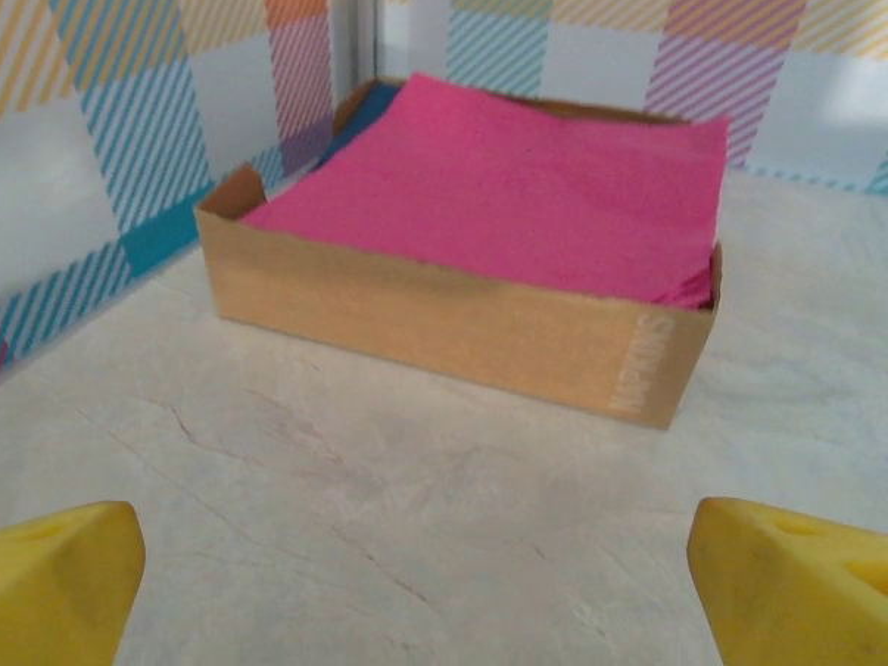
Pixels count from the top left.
### Sighting down the gripper, is the plain cardboard box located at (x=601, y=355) within 2 in of that line? Answer in JSON.
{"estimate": false}

### Distance from the jaw tips to the plain cardboard box along the approach axis? Use inches. Answer in JSON.
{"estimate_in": 4.6}

